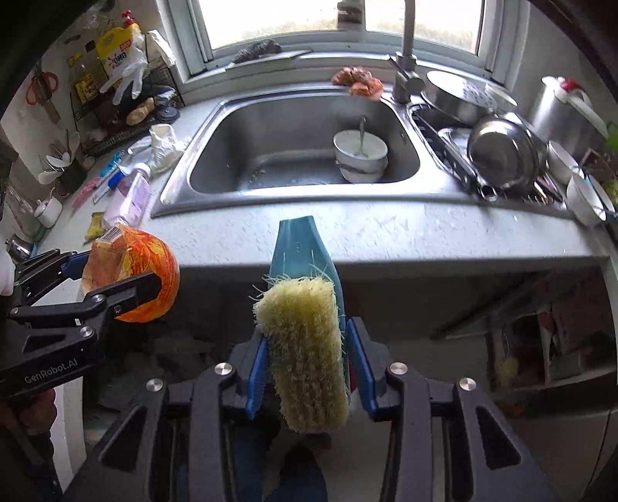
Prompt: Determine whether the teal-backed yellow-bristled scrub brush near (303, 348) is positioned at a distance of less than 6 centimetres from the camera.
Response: nope

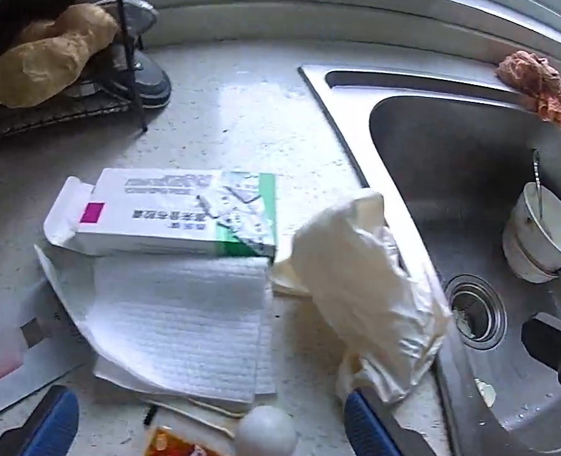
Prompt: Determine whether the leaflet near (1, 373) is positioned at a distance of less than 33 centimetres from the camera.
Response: yep

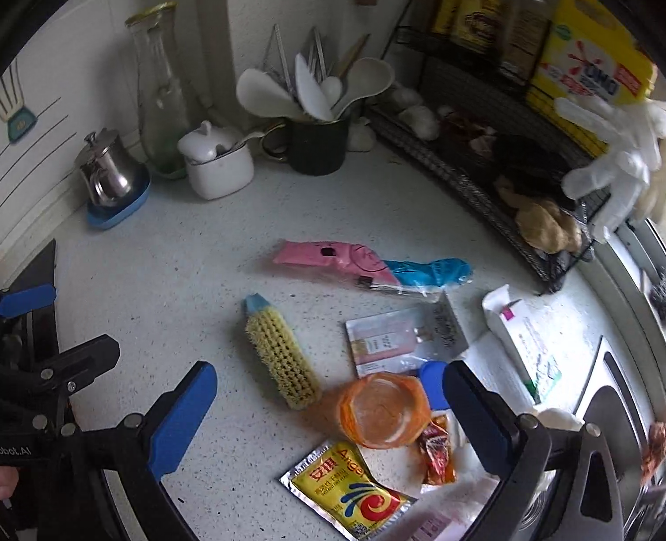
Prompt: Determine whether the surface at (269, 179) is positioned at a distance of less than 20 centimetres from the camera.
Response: nope

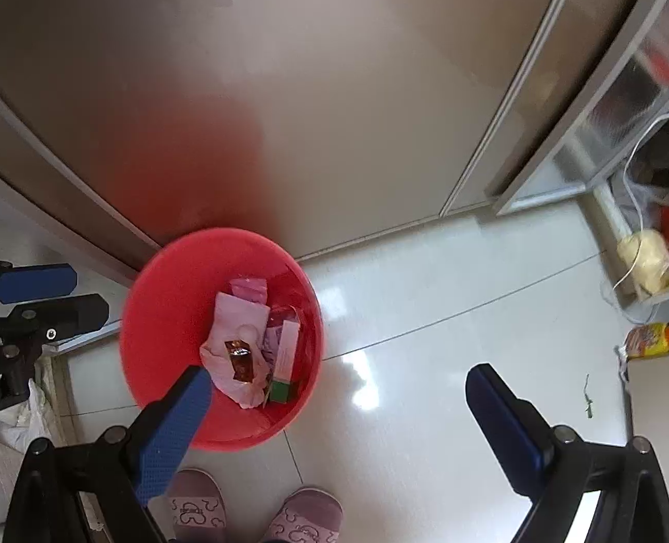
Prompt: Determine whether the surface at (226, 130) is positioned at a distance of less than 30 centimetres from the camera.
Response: yep

